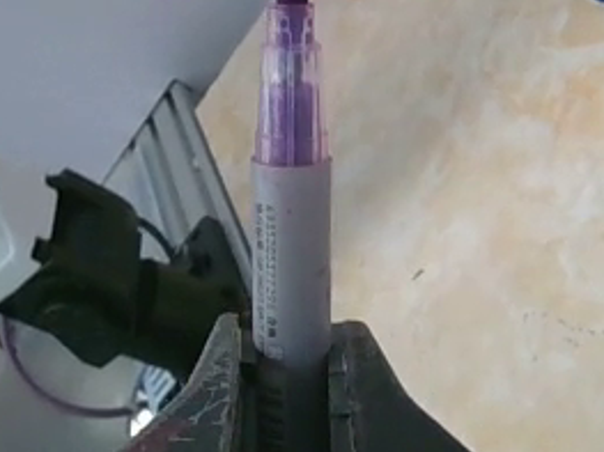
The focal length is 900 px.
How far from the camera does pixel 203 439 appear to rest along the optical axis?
0.303 ft

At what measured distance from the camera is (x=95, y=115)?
828 millimetres

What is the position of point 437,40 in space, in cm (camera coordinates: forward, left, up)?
(53.0, -8.1, 11.0)

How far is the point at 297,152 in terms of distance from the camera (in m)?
0.117

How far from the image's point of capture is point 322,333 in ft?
0.411

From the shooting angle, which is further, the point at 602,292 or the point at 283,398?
the point at 602,292

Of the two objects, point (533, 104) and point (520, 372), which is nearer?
point (520, 372)

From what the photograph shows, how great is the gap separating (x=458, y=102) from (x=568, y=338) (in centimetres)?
16.6

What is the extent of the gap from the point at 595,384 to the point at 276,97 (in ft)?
0.924

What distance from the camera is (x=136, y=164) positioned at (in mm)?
822

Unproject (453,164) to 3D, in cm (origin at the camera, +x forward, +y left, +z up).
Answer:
(47.8, -8.1, 3.3)

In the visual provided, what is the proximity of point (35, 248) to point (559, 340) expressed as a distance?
10.75 inches

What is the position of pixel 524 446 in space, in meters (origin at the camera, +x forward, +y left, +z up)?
(0.374, -0.093, -0.092)

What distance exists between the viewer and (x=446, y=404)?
418mm

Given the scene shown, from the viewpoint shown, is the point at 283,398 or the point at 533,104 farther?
the point at 533,104

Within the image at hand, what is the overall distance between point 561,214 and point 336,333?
297 mm

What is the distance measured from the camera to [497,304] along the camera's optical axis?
16.40 inches

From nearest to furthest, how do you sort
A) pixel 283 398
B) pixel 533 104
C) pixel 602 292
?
pixel 283 398
pixel 602 292
pixel 533 104

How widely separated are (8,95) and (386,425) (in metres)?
0.761

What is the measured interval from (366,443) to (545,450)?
0.298 meters

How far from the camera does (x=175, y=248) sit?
0.672 metres

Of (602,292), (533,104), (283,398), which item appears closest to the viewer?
(283,398)

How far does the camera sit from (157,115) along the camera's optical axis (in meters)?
0.825
